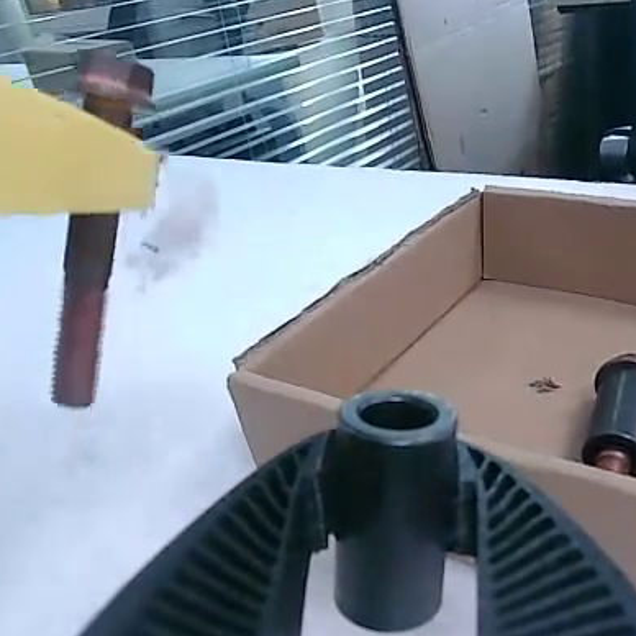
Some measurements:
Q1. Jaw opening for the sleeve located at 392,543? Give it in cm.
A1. 2.1 cm

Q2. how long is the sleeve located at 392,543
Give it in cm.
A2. 4.0 cm

